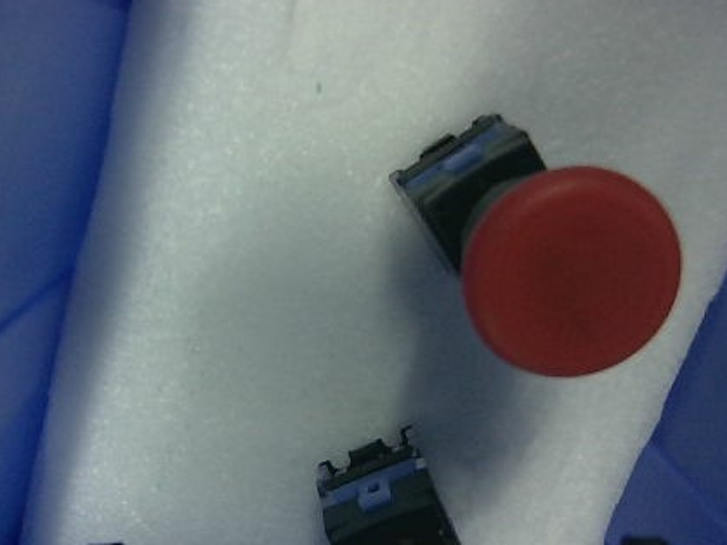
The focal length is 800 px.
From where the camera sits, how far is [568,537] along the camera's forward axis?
9.54 inches

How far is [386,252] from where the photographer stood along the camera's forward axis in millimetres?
219

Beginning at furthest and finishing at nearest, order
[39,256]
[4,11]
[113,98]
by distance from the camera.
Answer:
[113,98]
[39,256]
[4,11]

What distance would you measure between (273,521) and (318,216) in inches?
3.61

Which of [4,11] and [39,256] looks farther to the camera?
[39,256]

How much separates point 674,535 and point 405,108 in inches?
5.12

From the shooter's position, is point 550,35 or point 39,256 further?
point 550,35

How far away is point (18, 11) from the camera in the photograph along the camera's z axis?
0.134 m

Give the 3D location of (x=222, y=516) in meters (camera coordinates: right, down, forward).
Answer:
(-0.041, 0.071, 0.234)

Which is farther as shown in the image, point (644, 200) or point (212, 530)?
point (212, 530)

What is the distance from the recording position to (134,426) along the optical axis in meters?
0.225

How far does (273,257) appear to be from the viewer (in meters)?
0.217

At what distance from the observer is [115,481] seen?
0.229 metres

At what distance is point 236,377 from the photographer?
0.224m

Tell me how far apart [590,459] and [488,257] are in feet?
0.395

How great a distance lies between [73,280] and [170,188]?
0.037 metres

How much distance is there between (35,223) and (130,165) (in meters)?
0.039

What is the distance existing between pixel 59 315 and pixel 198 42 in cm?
8.1

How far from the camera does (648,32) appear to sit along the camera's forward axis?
21.1 centimetres

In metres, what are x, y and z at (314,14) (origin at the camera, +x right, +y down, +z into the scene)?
(-0.012, -0.066, 0.204)

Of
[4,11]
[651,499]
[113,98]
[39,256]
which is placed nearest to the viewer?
[4,11]

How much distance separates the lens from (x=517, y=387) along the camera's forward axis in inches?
9.08

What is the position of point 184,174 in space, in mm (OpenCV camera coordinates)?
(-47, -26, 210)
